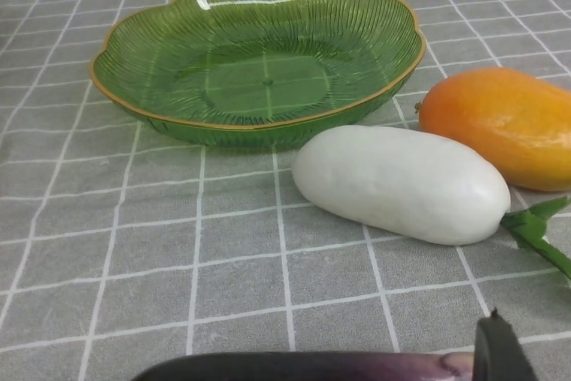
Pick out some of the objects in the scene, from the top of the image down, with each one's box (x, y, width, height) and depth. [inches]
green object: [89, 0, 337, 149]; 17.6 in
white radish: [292, 125, 218, 120]; 10.7 in

